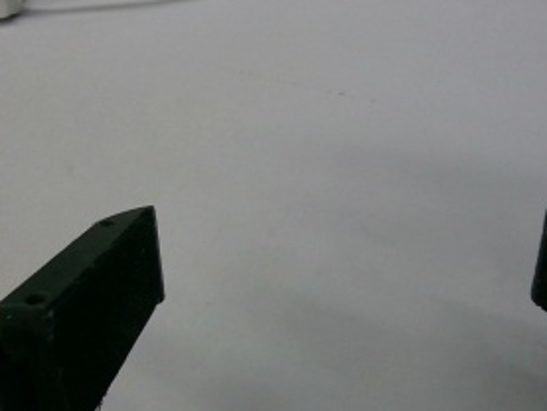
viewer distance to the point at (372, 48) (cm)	20
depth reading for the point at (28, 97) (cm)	22
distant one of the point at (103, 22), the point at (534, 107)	point at (103, 22)
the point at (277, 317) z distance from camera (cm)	13
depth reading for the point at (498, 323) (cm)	11
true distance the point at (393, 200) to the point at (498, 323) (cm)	5
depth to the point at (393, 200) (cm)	14
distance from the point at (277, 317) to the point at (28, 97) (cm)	18
